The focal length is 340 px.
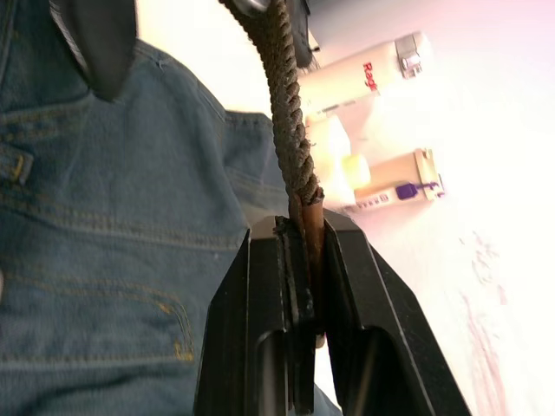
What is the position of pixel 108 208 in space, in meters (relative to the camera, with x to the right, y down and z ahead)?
(-0.101, 0.001, 0.204)

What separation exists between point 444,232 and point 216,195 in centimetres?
42.5

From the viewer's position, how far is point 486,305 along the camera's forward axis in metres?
0.501

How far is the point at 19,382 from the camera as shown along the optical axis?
141 mm

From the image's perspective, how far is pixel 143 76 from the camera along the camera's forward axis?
25.5 centimetres

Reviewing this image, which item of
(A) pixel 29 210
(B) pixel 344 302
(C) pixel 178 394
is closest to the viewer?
(B) pixel 344 302

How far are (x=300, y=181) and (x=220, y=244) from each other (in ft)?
0.724

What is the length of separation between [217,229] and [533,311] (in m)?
0.472

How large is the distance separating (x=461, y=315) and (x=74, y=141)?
1.783ft

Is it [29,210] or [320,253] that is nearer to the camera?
[320,253]

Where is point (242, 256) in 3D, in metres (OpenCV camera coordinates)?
(-0.007, 0.010, 0.069)

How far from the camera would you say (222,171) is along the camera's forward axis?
0.307 m

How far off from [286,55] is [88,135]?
0.158 m

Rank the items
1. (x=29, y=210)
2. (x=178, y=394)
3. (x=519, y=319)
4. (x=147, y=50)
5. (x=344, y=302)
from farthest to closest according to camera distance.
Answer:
(x=519, y=319), (x=147, y=50), (x=178, y=394), (x=29, y=210), (x=344, y=302)

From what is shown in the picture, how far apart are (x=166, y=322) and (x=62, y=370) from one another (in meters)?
0.068

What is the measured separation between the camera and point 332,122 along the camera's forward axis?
1.913 ft

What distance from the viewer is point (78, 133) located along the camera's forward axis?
7.59 inches

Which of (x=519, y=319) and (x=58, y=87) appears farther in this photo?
(x=519, y=319)

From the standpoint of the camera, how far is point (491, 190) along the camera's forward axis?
555mm

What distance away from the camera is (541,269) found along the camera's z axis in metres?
0.491

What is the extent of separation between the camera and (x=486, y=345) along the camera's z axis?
48.5 cm

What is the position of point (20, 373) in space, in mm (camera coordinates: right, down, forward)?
(-107, 70, 142)

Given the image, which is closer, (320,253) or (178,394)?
(320,253)
